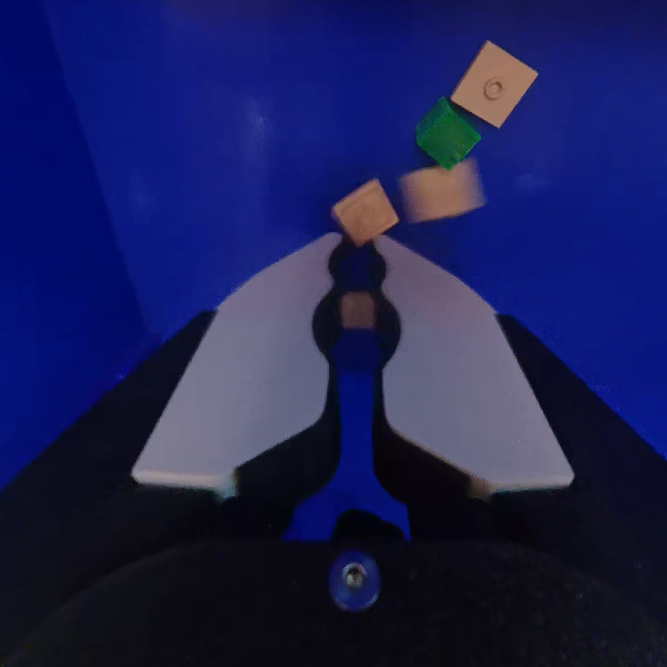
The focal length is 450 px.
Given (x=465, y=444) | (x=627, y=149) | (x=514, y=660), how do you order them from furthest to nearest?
(x=627, y=149)
(x=465, y=444)
(x=514, y=660)

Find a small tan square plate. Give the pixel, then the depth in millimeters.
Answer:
[365, 211], 134 millimeters

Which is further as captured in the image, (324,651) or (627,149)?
(627,149)

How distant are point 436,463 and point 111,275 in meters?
0.13

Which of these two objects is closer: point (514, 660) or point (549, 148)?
point (514, 660)

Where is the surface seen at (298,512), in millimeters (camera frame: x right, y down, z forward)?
(-10, 57, 161)

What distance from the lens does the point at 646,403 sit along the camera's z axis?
187 millimetres

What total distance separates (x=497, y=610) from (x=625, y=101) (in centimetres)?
12.4

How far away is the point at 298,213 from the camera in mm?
140

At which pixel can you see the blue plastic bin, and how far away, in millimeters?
(118, 85), 115 millimeters

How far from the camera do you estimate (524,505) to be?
6.3 centimetres

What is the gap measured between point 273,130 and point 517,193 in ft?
0.25

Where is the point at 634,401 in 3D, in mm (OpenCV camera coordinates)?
(129, 27, 188)

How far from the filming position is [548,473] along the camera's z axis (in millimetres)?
66

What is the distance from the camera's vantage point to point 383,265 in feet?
0.36

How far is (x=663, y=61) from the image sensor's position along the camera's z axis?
0.10 m

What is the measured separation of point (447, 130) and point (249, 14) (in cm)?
5.7

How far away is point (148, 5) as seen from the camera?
10.1cm

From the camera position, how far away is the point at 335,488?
16.6 cm
